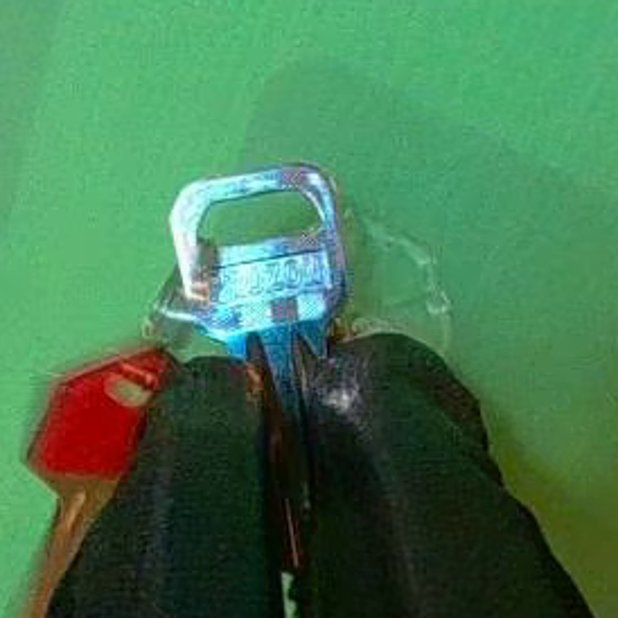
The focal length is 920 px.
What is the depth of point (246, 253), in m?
0.109
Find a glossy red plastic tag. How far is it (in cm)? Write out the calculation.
Location: (95, 427)
Edge pixels: (66, 484), (121, 355)
Apparent size = √((121 - 66)² + (484 - 355)²) = 140 px
Physical size ≈ 1.8 cm
Depth = focal length × physical size / apparent size = 920 × 1.8 / 140 = 11.8 cm
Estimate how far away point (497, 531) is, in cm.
7.0
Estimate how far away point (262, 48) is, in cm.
12.2
